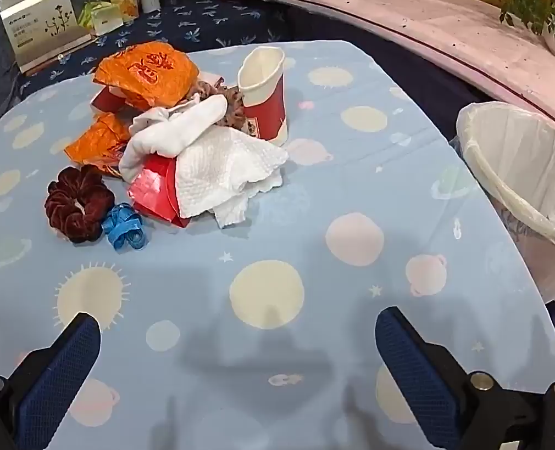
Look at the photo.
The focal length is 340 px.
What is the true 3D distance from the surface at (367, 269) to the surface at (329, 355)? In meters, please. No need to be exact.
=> 0.07
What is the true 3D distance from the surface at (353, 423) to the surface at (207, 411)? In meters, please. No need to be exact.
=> 0.09
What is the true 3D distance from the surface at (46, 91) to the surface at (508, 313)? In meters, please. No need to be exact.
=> 0.74
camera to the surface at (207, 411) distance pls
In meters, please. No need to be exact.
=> 0.18
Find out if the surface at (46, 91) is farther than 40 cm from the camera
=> Yep.
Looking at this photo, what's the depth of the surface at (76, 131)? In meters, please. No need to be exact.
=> 0.38
